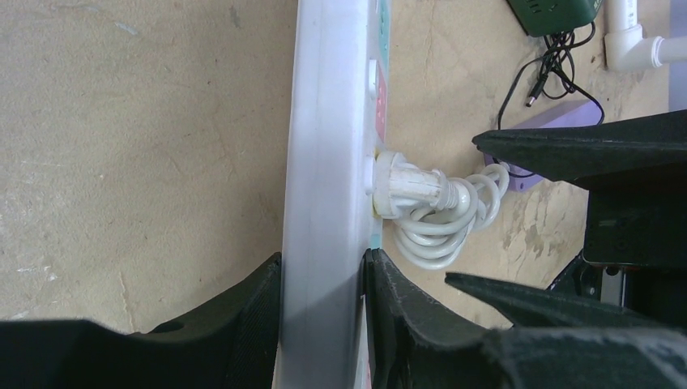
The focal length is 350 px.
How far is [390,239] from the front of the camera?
255mm

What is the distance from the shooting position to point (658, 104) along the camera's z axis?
1.768 feet

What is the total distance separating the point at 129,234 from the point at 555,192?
1.379 feet

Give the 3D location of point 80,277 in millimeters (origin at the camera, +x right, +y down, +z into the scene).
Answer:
(-130, 39, 167)

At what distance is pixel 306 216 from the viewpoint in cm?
12.9

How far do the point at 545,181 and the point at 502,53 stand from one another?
0.156 metres

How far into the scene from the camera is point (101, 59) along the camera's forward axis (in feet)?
0.524

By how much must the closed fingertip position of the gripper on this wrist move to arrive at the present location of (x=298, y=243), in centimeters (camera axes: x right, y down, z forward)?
(-1.1, -0.7, -2.0)

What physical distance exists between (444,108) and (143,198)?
22.4cm

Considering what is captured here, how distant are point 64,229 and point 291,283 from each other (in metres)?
0.119

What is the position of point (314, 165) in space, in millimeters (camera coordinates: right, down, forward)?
(-13, -12, 131)

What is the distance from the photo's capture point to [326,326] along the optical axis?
0.407 feet

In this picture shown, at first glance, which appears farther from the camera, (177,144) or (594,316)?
(177,144)

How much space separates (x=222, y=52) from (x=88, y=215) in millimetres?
106

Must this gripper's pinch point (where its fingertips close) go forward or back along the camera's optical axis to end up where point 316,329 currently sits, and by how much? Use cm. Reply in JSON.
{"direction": "back", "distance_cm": 2.4}

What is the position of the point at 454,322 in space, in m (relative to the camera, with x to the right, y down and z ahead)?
(0.024, 0.029, 0.080)

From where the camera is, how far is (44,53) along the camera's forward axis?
0.149m

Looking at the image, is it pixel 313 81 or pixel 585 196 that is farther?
pixel 585 196

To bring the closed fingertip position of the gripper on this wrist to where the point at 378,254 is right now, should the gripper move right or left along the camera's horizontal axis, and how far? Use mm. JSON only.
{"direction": "right", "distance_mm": 20}

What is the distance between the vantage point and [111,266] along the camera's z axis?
0.174 meters

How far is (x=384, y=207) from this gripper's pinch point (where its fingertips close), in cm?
3.4

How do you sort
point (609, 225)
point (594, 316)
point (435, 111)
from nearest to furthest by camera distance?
point (594, 316) → point (609, 225) → point (435, 111)

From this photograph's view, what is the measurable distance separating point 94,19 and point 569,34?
386 millimetres

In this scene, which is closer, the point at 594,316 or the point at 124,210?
the point at 594,316

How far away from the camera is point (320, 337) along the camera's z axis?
4.88 inches

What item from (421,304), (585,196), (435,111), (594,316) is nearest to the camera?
(421,304)

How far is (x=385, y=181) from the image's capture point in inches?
6.16
